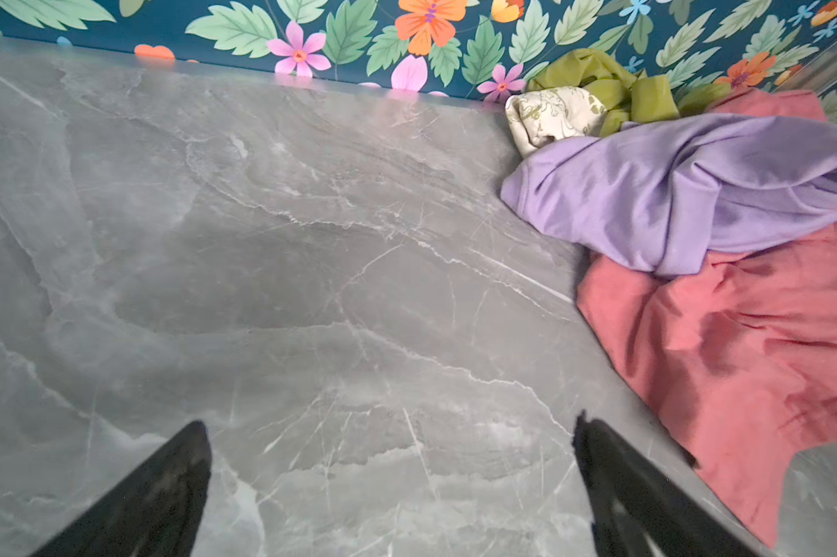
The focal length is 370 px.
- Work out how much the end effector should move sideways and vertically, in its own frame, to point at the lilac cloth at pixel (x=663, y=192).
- In the gripper's own frame, pointing the fingers straight at the lilac cloth at pixel (x=663, y=192) calls for a shift of 23.3 cm right and 3.0 cm down.
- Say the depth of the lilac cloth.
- The depth is 32.4 cm.
